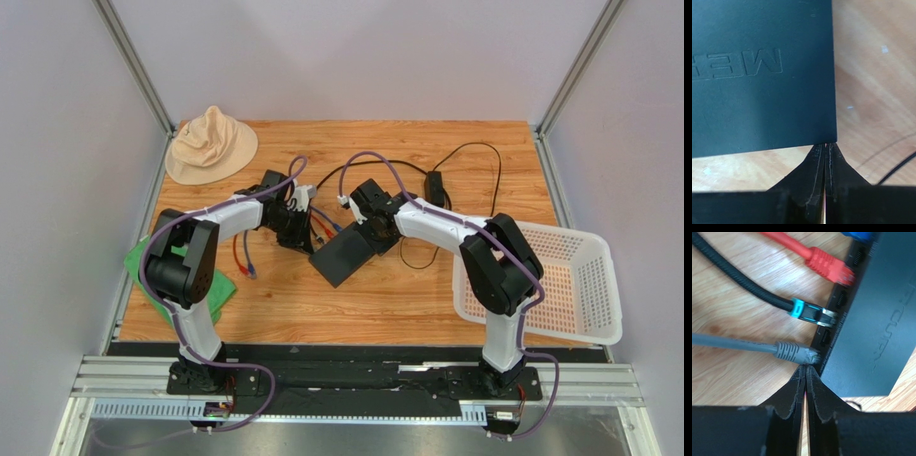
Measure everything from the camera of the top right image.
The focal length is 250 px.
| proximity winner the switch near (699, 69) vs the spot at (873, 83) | switch near (699, 69) |
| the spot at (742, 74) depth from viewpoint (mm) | 115 |
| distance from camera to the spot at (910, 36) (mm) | 133 |
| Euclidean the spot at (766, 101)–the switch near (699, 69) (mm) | 32 |
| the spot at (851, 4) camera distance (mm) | 124 |
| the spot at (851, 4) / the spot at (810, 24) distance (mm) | 32 |
